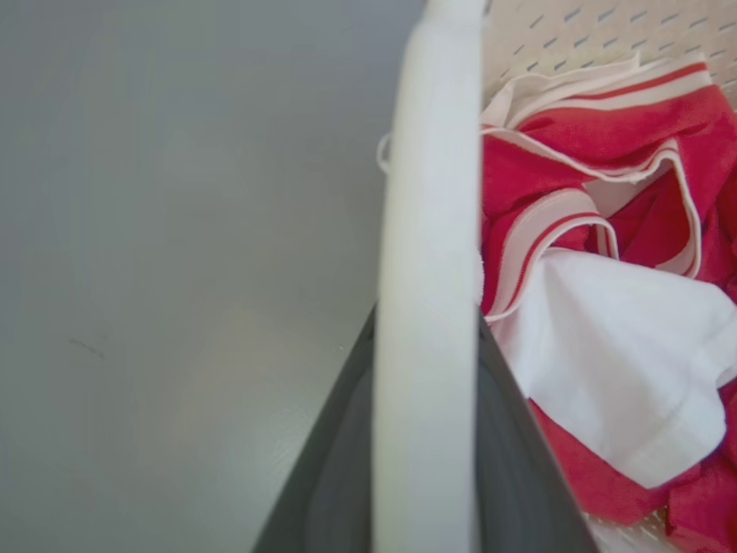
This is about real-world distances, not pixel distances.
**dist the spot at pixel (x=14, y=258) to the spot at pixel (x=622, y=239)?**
10.1 inches

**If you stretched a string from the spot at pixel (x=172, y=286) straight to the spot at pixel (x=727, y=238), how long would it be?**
9.5 inches

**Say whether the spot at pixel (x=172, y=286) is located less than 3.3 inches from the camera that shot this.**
no

